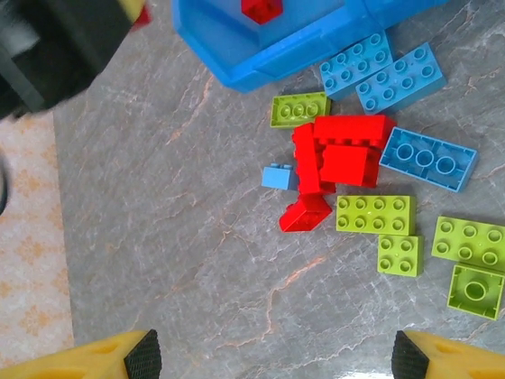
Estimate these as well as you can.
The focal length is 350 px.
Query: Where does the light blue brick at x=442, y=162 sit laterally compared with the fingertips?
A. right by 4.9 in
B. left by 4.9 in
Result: A
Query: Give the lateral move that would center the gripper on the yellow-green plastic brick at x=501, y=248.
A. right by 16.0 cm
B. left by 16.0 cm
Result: A
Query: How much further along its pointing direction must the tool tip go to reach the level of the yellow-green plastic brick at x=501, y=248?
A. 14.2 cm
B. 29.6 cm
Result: A
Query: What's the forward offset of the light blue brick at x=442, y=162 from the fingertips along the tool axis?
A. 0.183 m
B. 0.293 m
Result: A
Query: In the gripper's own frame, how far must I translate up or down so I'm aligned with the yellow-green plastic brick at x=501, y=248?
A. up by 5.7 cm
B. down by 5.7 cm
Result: B
